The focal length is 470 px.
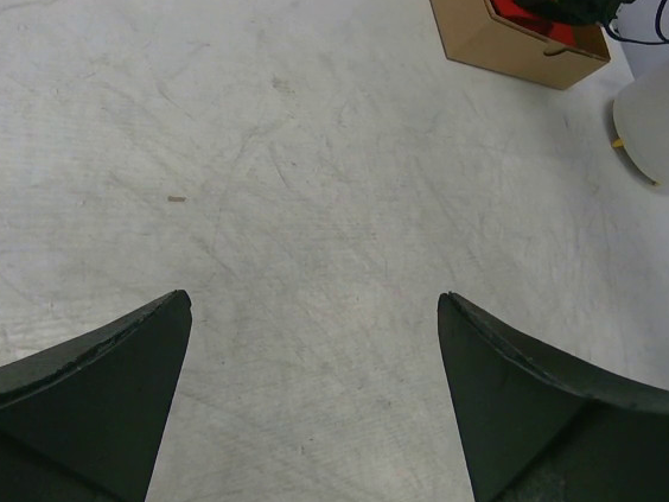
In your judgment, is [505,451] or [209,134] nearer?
[505,451]

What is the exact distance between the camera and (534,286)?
43.5cm

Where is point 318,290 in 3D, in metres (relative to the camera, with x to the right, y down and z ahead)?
(-0.011, 0.026, 0.318)

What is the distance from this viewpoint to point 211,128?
12.36 inches

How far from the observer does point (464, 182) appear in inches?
16.89

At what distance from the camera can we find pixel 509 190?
460mm

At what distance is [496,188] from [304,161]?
0.209 m

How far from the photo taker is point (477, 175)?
0.442 meters

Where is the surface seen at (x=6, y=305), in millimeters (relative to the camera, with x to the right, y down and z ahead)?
(-162, 27, 227)

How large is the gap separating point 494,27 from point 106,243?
1.272ft

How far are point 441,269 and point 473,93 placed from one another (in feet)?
0.697

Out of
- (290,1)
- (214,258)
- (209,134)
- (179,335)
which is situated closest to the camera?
(179,335)

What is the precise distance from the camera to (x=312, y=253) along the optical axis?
32.4 cm

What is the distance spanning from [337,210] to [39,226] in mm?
189

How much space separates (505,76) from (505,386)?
0.507m

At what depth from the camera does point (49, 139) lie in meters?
0.259

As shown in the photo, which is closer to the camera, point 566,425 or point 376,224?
point 566,425

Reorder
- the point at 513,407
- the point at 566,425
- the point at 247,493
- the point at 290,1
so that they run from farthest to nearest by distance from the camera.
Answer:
the point at 290,1 > the point at 247,493 > the point at 513,407 > the point at 566,425

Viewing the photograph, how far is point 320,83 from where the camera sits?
0.376 metres

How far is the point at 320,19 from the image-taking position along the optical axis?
0.399 meters

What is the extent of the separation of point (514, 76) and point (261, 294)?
16.07 inches

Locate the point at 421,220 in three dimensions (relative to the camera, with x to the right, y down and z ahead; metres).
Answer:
(0.072, -0.026, 0.387)
